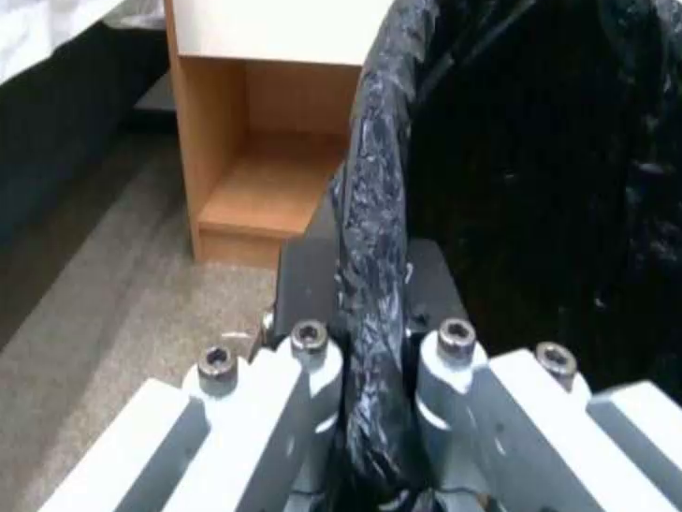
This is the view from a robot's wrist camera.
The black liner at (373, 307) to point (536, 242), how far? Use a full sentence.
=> From the black liner at (373, 307) to point (536, 242) it is 15.1 centimeters.
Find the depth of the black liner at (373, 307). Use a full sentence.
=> Looking through the camera, the black liner at (373, 307) is about 9.7 centimeters away.
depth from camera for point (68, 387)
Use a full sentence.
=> The estimated depth of point (68, 387) from the camera is 60.1 centimeters.
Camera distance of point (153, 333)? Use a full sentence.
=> Looking through the camera, point (153, 333) is about 67.1 centimeters away.
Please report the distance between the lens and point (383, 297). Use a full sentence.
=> Point (383, 297) is at a depth of 9.7 centimeters.
